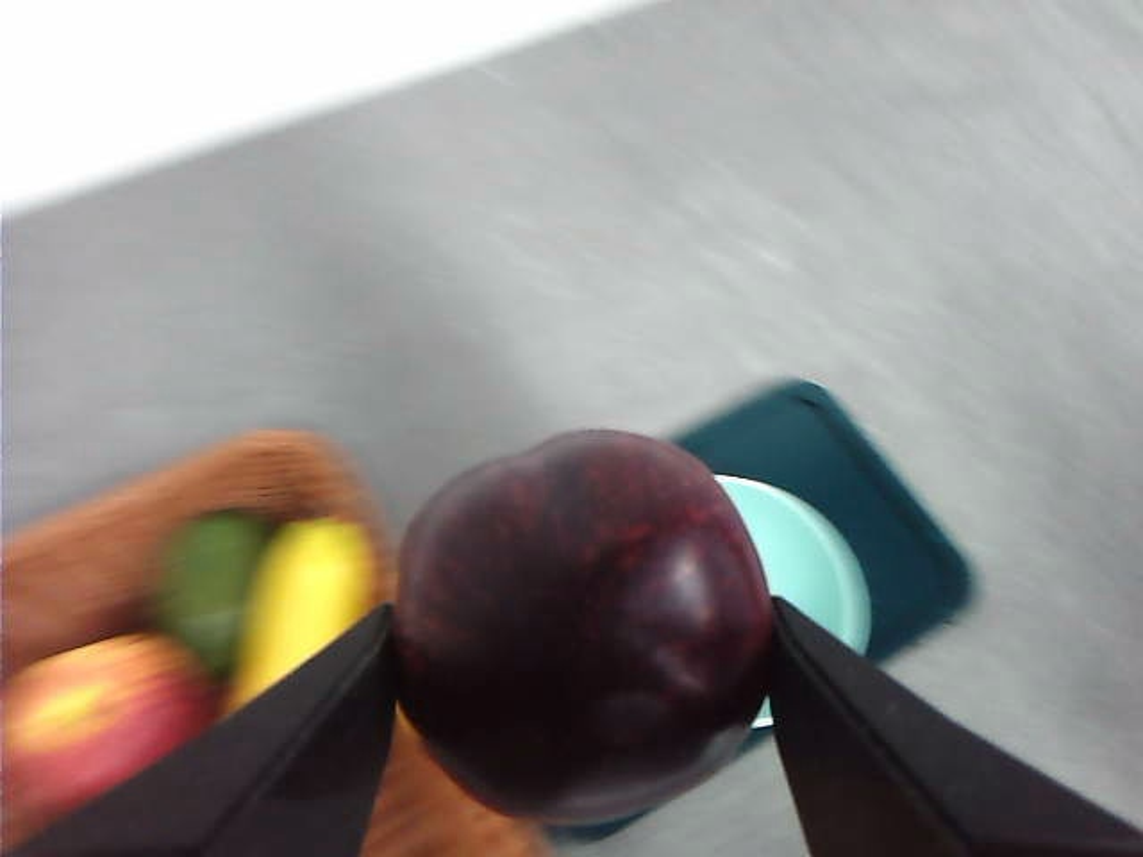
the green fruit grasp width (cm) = 4.0
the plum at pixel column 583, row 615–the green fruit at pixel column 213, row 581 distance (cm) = 32.0
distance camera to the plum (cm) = 9.8
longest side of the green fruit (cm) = 6.4
